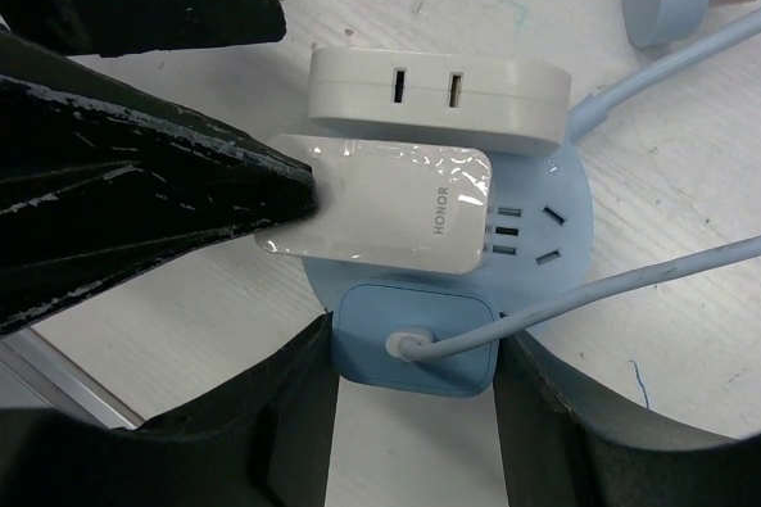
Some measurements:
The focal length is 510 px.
Prompt: What side-to-side motion aligns the claw with the white HONOR charger seen at [398, 214]? Report lengths in centimeters. Tell me briefly.
Response: Looks like 0.4 centimetres left.

Prompt: Distance between end-effector fingertips and the small blue plug seen at [417, 336]? Report lengths in centimeters. Tell me briefly.
Response: My estimate: 2.8 centimetres.

